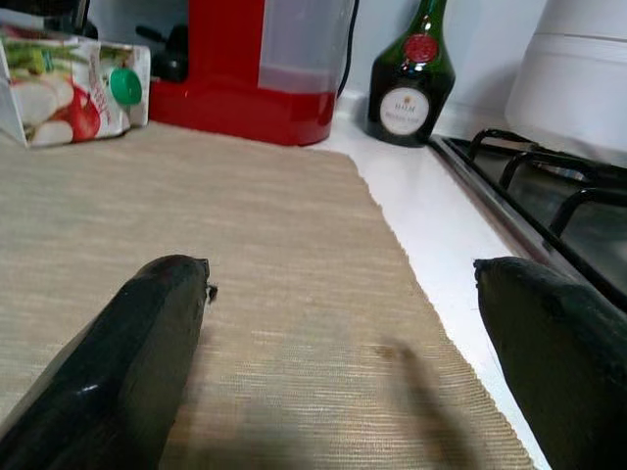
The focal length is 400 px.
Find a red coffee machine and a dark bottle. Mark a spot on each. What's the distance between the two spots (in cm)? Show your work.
Red coffee machine: pixel (265, 70), depth ≈ 36.1 cm
Dark bottle: pixel (412, 80), depth ≈ 45.4 cm
Offset across the image ≈ 16.2 cm
Depth offset = 45.4 − 36.1 = 9.3 cm
Total distance = √(offset across the image² + depth offset²) = √(16.2² + 9.3²) = 18.7 cm
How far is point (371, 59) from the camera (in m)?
0.55
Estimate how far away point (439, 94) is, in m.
0.46
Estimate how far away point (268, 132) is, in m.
0.39
